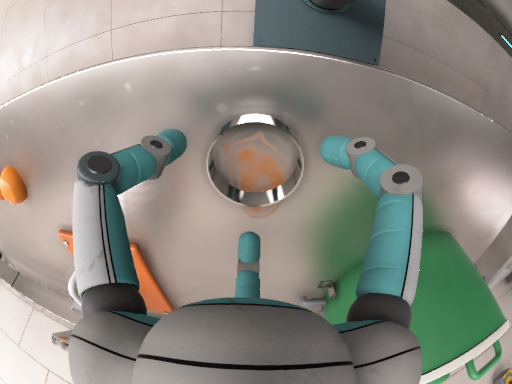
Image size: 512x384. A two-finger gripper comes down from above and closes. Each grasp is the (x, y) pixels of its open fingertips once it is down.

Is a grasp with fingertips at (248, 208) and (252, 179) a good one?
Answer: Yes

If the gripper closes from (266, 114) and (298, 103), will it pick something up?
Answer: No

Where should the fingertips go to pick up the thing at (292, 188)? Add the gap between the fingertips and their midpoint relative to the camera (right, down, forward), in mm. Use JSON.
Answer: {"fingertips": [[284, 160], [312, 161]], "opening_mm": 26, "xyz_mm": [40, -29, 194]}

